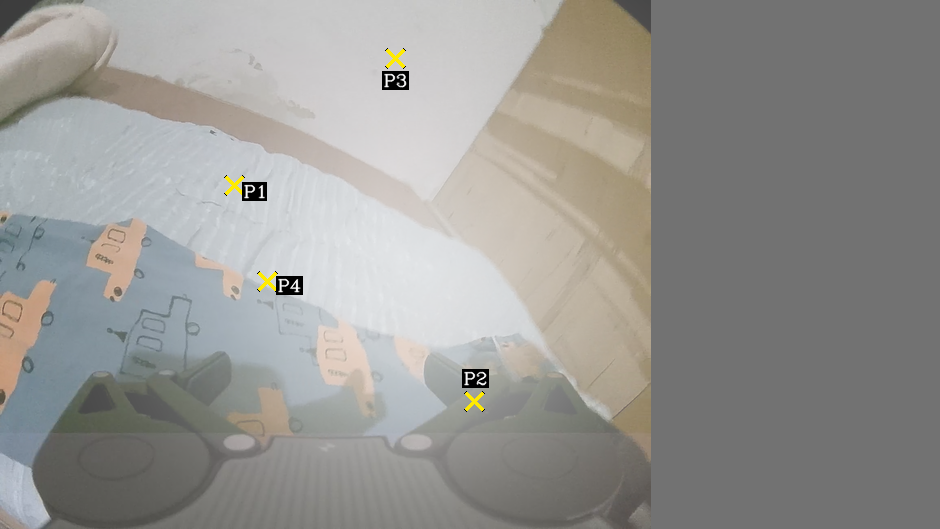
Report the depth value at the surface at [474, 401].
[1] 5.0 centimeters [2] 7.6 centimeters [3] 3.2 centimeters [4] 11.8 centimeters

[2] 7.6 centimeters

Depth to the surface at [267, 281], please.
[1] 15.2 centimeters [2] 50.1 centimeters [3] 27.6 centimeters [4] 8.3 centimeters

[3] 27.6 centimeters

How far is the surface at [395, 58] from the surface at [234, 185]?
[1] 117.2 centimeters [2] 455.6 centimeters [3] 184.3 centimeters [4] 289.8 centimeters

[1] 117.2 centimeters

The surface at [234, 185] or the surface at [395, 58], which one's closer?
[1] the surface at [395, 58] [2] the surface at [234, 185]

[2] the surface at [234, 185]

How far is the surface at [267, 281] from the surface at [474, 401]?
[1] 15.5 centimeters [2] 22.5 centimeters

[2] 22.5 centimeters

